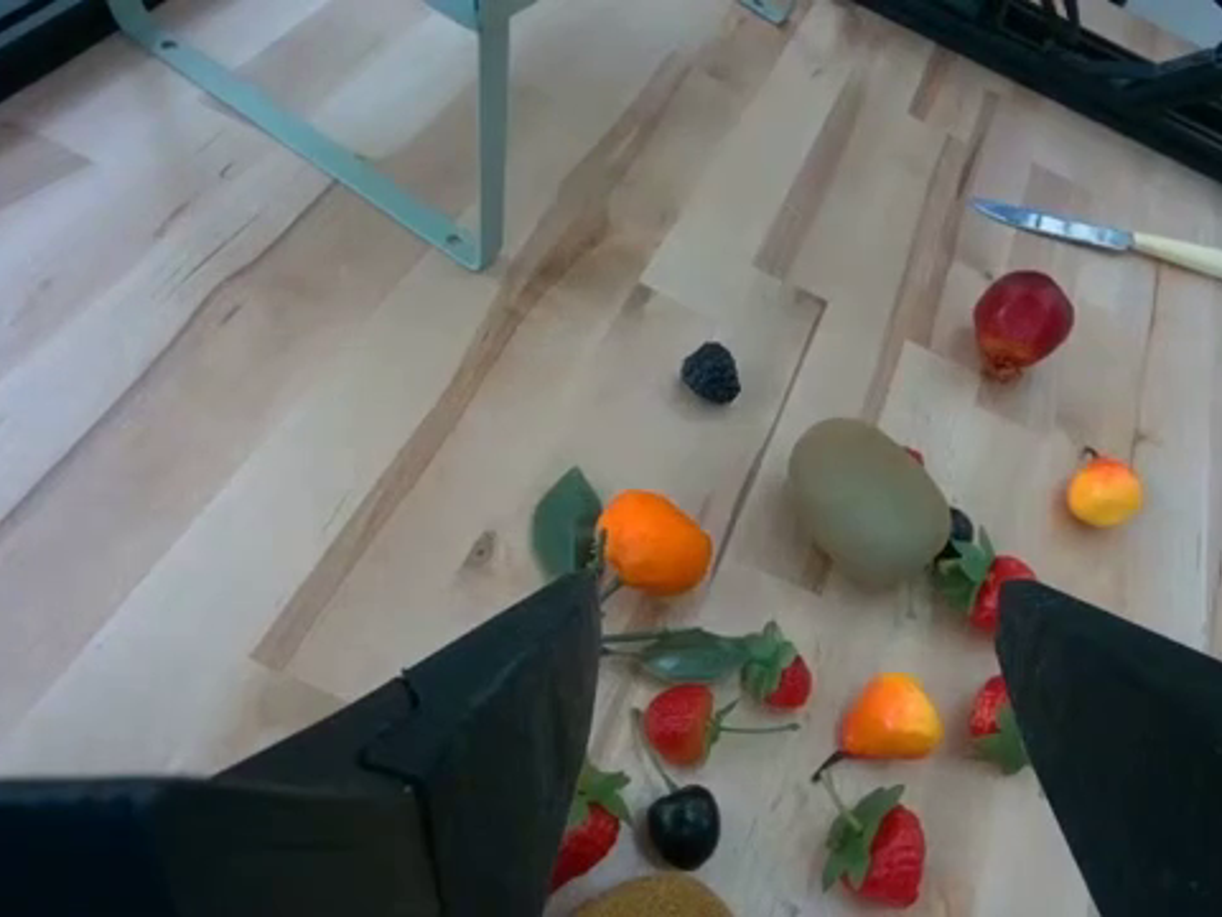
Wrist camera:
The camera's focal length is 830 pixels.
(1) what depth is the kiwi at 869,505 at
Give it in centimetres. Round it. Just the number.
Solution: 31
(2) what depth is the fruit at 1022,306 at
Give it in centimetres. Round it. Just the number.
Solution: 40
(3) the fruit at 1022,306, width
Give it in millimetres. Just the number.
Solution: 46
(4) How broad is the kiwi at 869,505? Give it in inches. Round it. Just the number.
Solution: 3
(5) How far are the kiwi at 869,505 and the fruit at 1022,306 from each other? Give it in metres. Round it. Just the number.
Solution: 0.16
